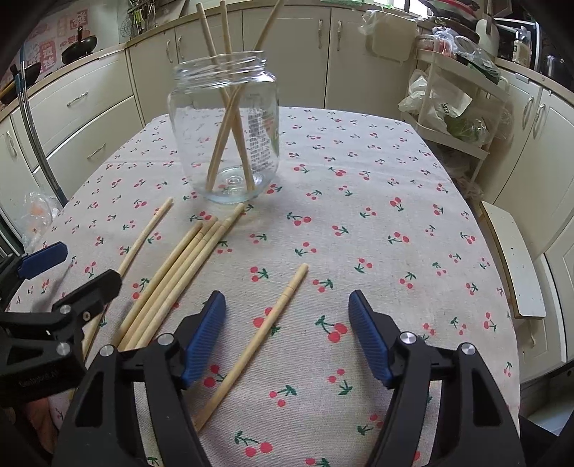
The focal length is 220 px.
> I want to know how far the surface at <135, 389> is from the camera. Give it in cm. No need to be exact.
8 centimetres
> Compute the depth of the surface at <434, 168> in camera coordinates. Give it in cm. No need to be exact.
23 centimetres
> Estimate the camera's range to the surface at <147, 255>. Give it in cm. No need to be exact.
14 centimetres
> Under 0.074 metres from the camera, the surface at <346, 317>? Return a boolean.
false
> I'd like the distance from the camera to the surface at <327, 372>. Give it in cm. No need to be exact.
10 centimetres
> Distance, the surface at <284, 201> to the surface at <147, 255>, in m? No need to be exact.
0.12 metres
